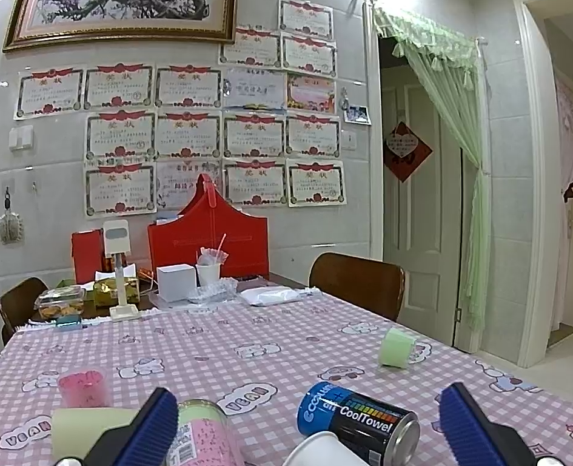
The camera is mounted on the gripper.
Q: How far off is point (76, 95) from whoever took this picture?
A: around 119.5 cm
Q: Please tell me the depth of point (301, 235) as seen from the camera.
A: around 161.6 cm
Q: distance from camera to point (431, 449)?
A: around 32.0 cm
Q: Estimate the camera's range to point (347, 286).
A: around 112.4 cm
